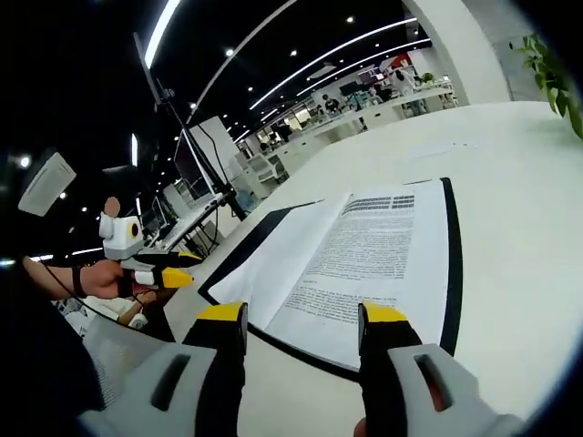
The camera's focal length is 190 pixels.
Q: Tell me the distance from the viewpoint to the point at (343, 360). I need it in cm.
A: Approximately 12.6 centimeters.
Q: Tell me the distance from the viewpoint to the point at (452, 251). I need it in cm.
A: Approximately 15.7 centimeters.
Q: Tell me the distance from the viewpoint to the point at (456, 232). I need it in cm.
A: Approximately 16.9 centimeters.
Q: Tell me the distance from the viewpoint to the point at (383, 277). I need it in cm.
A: Approximately 18.2 centimeters.
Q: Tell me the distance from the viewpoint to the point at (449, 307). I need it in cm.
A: Approximately 11.6 centimeters.
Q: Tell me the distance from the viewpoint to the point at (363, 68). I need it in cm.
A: Approximately 462.1 centimeters.
